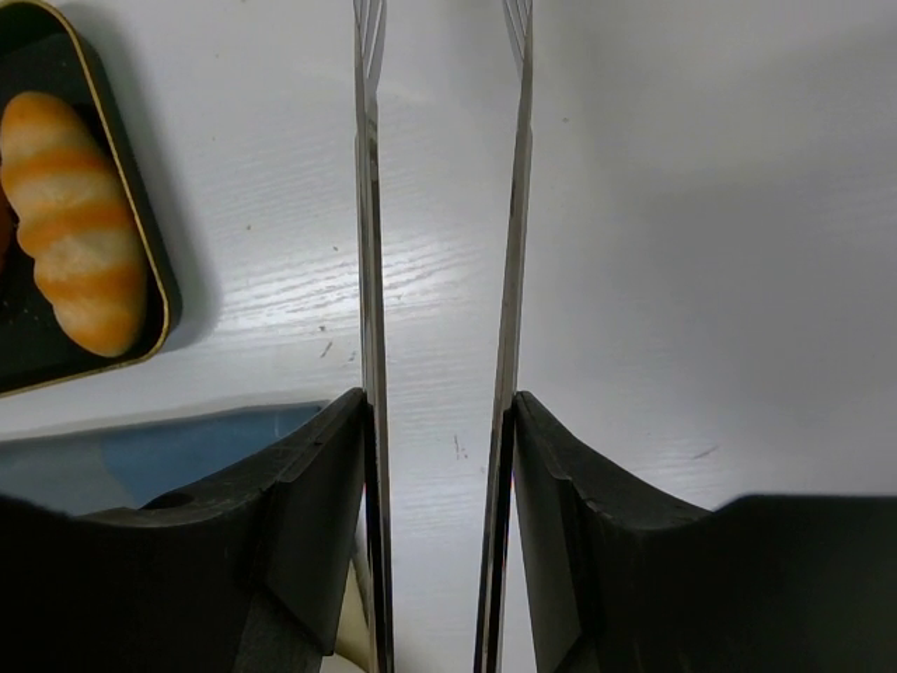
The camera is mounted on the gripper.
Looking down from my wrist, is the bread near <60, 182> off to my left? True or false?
True.
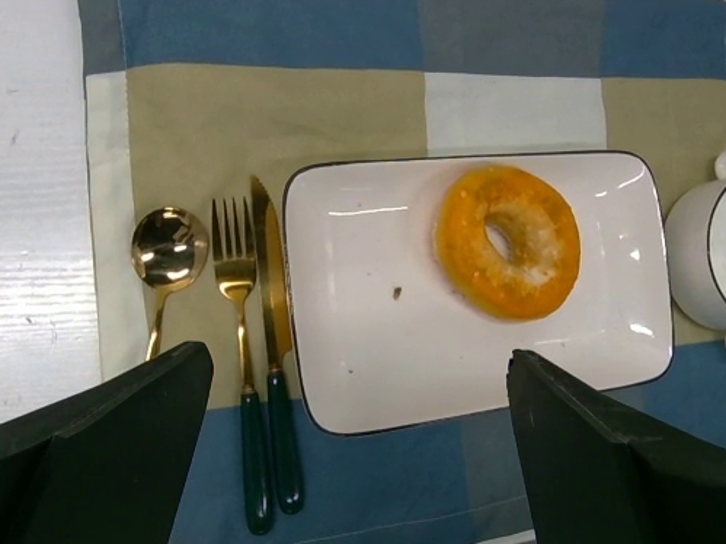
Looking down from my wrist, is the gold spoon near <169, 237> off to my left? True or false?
True.
